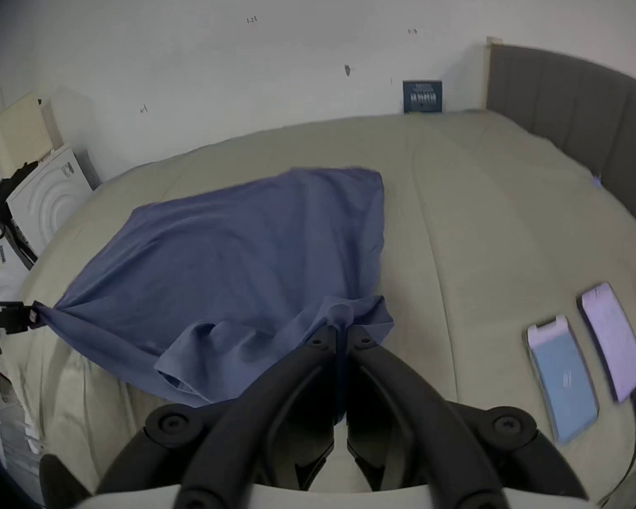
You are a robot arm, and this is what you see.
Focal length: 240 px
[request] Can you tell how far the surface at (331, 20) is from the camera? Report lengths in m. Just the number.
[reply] 0.584
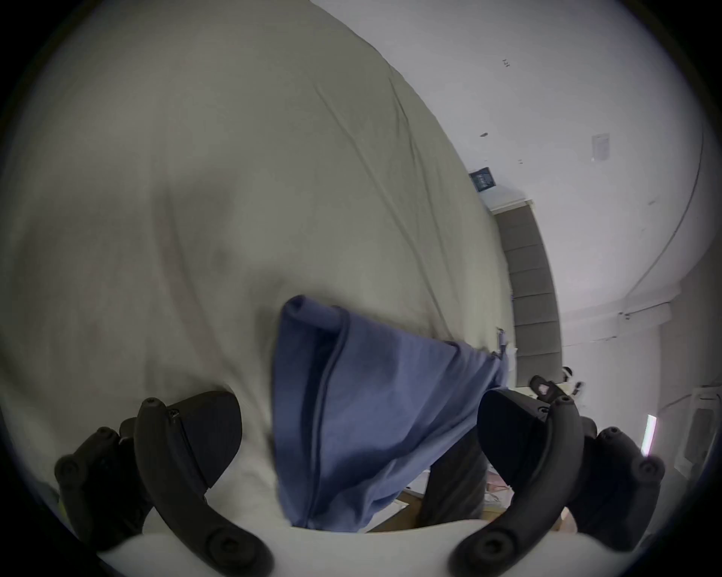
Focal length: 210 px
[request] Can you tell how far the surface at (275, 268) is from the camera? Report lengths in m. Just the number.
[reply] 0.118
